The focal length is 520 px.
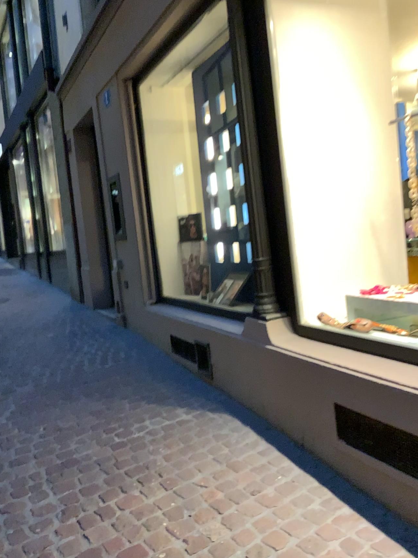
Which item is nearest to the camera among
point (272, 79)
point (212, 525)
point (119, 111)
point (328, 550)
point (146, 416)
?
point (328, 550)

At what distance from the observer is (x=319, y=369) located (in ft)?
7.85

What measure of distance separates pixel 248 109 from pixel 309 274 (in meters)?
0.96

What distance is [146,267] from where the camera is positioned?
4.81 m

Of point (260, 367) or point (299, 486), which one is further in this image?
point (260, 367)

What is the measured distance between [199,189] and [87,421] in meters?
2.33

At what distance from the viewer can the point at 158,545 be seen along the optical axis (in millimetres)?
2006

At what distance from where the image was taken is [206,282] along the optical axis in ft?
15.2

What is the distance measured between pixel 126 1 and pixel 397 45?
2129 millimetres

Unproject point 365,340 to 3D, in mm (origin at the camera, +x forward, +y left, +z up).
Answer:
(2329, -694, -273)

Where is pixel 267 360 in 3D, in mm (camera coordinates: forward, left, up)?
(2803, -315, -434)

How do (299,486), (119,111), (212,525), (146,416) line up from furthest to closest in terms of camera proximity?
(119,111) → (146,416) → (299,486) → (212,525)

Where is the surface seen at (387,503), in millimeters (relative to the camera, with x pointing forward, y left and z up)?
(2075, -698, -880)

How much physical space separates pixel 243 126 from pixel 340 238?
83 cm

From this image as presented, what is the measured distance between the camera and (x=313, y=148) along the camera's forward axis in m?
2.82

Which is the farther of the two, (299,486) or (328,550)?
(299,486)

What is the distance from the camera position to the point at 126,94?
4625 millimetres

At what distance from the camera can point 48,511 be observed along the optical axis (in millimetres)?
2279

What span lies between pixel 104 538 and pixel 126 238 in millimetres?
3248

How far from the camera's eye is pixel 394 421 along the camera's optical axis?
6.48 ft

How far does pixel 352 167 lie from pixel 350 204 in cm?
21

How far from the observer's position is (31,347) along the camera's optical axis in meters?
4.83

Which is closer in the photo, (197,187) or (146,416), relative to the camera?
(146,416)
